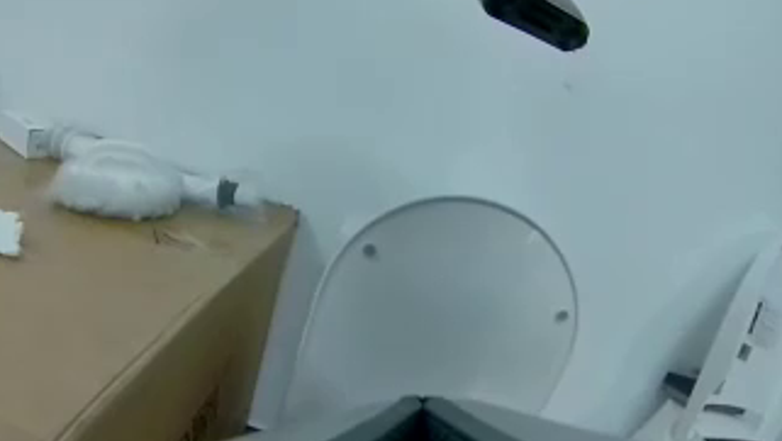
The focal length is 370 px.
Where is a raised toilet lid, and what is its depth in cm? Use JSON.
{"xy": [434, 308], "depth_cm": 45.8}
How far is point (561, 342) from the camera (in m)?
0.47
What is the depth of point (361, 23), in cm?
57.5
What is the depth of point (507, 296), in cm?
46.2
